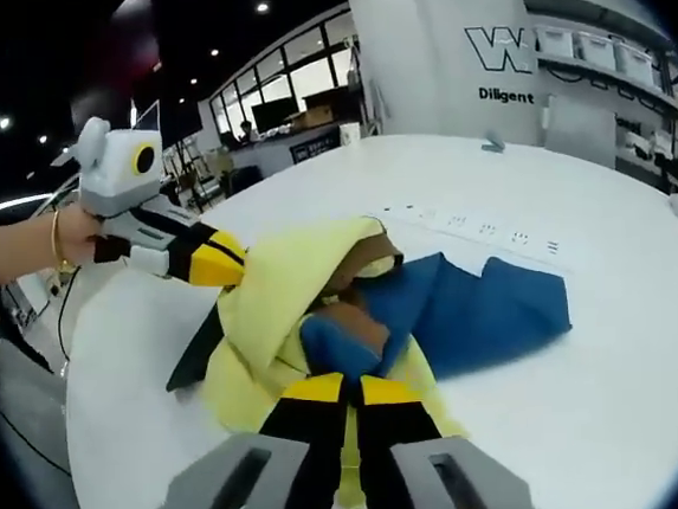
(1) In three-dimensional space, how far apart are the spot at (254,386) and the spot at (413,146)?
A) 0.342 metres
B) 0.752 metres
Solution: B
(2) Identify whichever of the spot at (299,95) and the spot at (268,128) lies farther from the camera.
A) the spot at (268,128)
B) the spot at (299,95)
Solution: B
(3) Which of these two is further from the camera: the spot at (413,146), the spot at (262,109)?
A) the spot at (262,109)
B) the spot at (413,146)
Solution: A
(4) For my depth test, please say which of the spot at (148,281) and the spot at (359,246) is the farther object.
A) the spot at (148,281)
B) the spot at (359,246)
Solution: A
(5) What's the depth to the spot at (254,386)?
A) 0.214 metres
B) 0.153 metres
Solution: B
(6) How far is the spot at (268,128) away from the spot at (262,109)?
A) 0.250 metres
B) 0.119 metres
C) 0.057 metres
Solution: A
